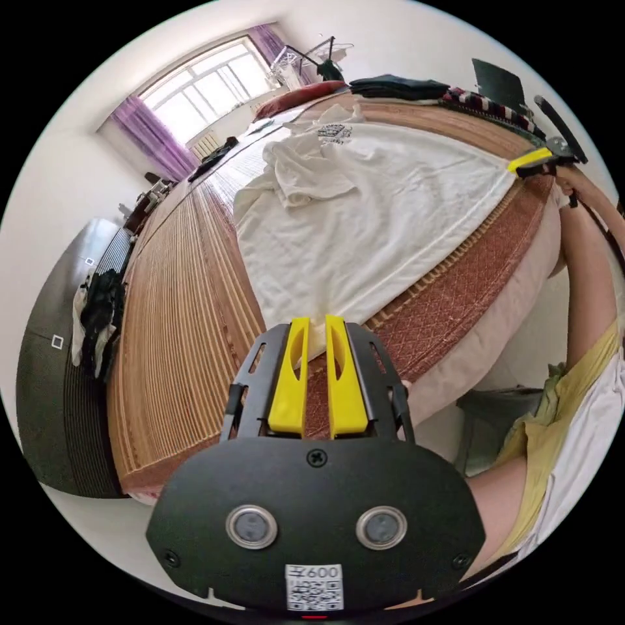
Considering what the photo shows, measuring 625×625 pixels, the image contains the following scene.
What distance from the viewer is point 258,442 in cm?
5.1

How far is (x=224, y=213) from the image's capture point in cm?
45.3

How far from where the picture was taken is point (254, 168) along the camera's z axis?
20.07 inches

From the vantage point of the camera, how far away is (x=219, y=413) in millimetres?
240
